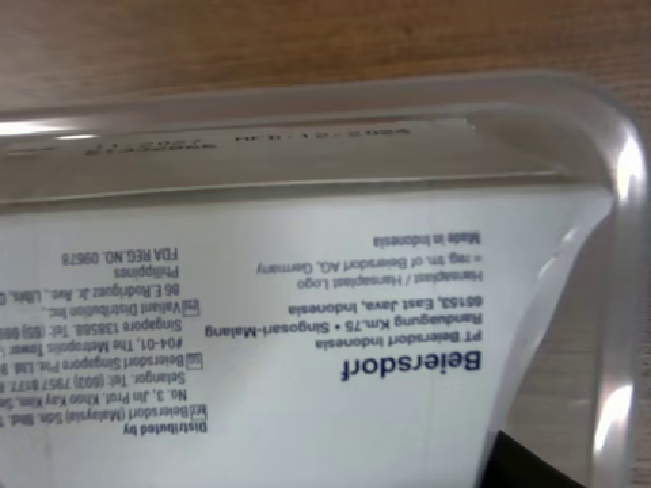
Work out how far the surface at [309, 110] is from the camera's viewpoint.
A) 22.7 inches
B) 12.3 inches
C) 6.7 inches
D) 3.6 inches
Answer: C)
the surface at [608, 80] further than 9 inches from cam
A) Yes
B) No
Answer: B)
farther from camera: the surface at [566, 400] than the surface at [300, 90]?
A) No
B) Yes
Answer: B)
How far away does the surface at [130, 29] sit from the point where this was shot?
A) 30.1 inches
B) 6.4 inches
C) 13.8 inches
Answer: B)
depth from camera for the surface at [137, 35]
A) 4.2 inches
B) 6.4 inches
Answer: B)
